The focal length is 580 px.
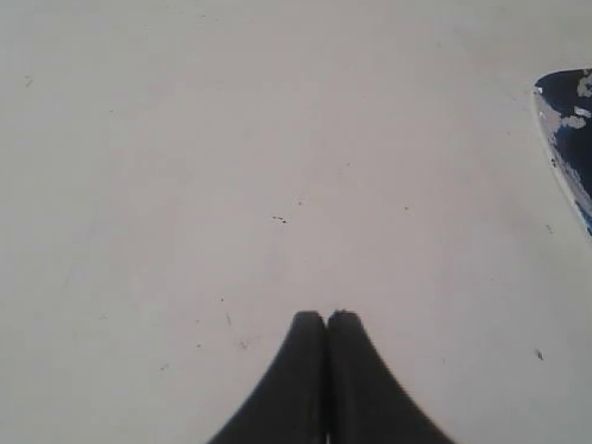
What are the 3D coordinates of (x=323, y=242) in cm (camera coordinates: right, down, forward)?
(1.4, 1.1, 30.7)

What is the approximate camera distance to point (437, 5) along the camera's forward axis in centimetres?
47.5

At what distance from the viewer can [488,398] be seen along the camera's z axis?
0.241 meters

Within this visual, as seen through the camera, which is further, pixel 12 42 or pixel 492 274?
pixel 12 42

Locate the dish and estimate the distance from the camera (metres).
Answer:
(568,170), 0.311 metres

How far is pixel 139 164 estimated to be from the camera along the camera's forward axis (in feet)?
1.199

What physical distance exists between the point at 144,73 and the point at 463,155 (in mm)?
244

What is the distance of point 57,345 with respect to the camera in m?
0.280

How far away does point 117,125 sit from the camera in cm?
39.6

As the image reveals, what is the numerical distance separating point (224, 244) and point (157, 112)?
0.451 ft

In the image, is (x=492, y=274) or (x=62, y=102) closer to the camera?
(x=492, y=274)

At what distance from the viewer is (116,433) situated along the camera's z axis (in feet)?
0.813

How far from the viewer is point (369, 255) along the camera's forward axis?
29.9 cm

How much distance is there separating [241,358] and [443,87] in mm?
237

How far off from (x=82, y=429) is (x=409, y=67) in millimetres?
308

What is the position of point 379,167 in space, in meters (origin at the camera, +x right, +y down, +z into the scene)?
(0.049, -0.032, 0.344)

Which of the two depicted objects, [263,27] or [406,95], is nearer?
[406,95]

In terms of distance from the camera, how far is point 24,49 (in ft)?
1.576
